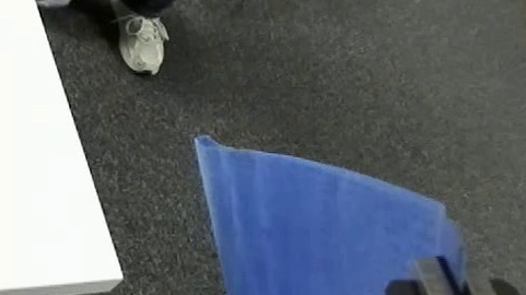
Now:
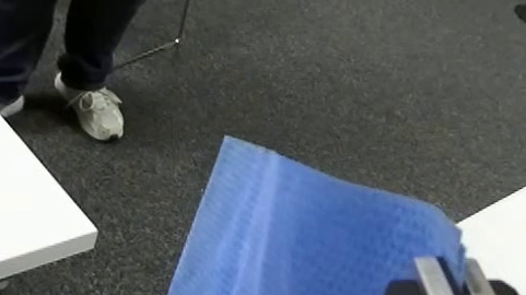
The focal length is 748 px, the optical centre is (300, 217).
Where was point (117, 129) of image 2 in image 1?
[153, 66]
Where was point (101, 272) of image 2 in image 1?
hidden
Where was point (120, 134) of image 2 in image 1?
[154, 72]
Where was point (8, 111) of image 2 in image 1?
[53, 3]
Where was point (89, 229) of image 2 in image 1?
[114, 275]
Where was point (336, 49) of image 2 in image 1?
[391, 63]
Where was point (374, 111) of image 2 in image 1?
[404, 143]
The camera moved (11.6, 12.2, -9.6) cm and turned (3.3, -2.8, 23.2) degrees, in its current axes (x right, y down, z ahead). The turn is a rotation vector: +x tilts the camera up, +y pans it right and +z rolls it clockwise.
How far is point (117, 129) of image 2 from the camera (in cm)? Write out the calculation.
In image 1: (153, 66)
Lens distortion: small
Corrected for the turn = (153, 66) rotated by (-3.3, 2.8, -23.2) degrees = (153, 172)
Shift in y = 172 - 129 = 43 px
Pixels from centre = 172 - 217 = -45 px
Depth = (focal length · move down - pixels from centre · move ahead) / shift = (748 · 12.2 - (-45) · (-9.6)) / 43 = (9125.6 - 432) / 43 = 8693.6 / 43 = 202.2 cm
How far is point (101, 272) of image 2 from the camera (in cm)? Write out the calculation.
In image 1: hidden, so can't triangulate
Depth ≈ 169.5 cm
